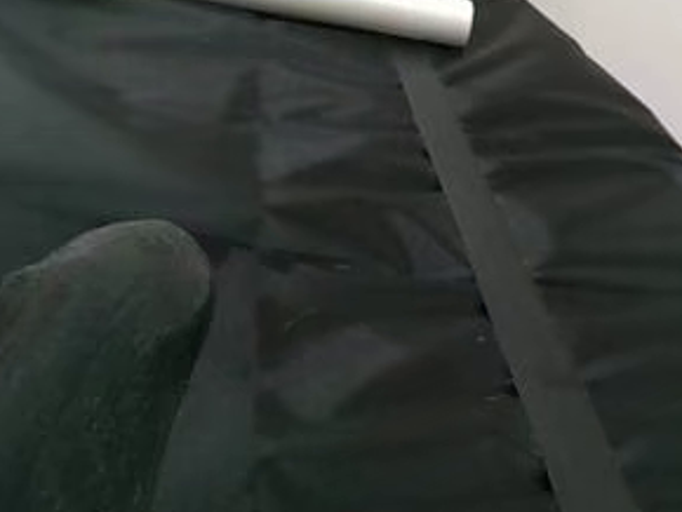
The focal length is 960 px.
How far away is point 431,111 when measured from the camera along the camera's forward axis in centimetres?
40.5

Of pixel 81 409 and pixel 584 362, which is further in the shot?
pixel 584 362

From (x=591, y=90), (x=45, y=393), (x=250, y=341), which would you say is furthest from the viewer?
(x=591, y=90)

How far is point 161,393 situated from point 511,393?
0.16 meters

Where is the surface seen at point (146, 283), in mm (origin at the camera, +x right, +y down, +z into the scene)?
(-17, 2, 85)

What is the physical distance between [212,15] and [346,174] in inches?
7.47

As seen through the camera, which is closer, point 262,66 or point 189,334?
point 189,334

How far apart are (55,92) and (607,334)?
0.709 feet

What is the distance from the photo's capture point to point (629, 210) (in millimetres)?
334

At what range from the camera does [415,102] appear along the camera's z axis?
1.348 ft

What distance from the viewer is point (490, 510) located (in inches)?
7.78

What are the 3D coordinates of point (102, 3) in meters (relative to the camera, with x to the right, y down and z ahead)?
(-0.117, -0.125, 0.469)

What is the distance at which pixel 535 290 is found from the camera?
11.08 inches

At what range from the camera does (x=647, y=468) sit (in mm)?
216

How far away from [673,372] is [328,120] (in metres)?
0.18

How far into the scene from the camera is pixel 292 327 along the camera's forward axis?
0.802 ft

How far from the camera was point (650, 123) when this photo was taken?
0.41 m

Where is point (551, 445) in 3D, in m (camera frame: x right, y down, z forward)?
(0.048, 0.043, 0.219)

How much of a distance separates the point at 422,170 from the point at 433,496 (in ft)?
0.56

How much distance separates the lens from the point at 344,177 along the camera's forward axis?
332 mm

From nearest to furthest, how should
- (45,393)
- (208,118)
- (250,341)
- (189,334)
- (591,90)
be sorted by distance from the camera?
(45,393) → (189,334) → (250,341) → (208,118) → (591,90)

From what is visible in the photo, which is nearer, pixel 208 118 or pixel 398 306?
pixel 398 306

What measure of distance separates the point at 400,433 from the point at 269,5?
32.9 cm
